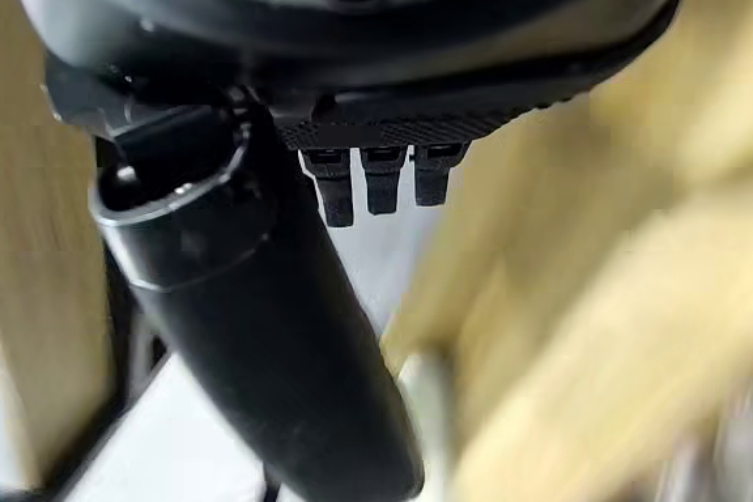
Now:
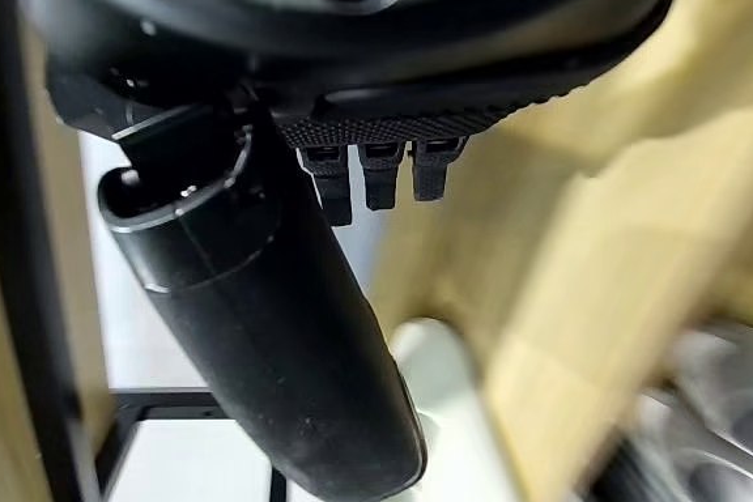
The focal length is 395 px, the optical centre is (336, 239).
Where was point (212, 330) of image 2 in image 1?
on the gripper
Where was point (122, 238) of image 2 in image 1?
on the gripper
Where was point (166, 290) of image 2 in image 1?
on the gripper
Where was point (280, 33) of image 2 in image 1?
on the gripper
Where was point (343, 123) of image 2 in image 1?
on the gripper
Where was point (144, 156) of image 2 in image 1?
on the gripper
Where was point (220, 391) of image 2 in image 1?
on the gripper
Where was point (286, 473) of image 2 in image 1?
on the gripper
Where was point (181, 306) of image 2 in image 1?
on the gripper
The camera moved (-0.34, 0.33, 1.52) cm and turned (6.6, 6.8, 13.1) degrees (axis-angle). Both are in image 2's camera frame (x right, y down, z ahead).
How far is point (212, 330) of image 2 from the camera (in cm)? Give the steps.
Same point in image 1: it moves with the camera, so can't triangulate
Depth by eye: about 6.3 cm
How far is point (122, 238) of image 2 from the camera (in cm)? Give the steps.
Same point in image 1: it moves with the camera, so can't triangulate
Depth by eye: about 5.7 cm
